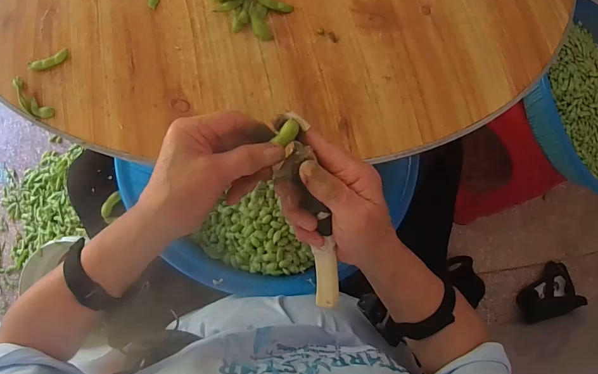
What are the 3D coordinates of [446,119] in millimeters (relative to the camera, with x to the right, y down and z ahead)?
(161, -70, 395)

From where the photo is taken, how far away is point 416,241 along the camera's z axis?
0.944m

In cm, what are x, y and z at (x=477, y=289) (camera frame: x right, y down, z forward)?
(52.2, 29.2, 100.8)

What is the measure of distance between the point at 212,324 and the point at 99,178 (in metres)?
0.283

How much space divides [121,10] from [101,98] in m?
0.106

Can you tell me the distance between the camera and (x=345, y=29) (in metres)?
0.392

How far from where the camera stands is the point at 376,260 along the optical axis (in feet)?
1.038

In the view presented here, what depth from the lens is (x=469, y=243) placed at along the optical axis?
1187 millimetres

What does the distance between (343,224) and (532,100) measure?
1.844 ft

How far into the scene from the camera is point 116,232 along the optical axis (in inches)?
10.71

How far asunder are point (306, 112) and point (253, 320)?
22.9cm

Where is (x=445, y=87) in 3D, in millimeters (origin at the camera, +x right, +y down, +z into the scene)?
(164, -105, 397)

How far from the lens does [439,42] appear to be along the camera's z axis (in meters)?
0.403

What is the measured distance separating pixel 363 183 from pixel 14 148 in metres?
1.253

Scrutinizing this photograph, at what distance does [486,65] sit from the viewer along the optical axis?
40.7 cm

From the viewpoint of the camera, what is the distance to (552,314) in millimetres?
1072

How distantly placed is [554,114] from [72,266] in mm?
720

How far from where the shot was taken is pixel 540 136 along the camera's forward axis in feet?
2.122
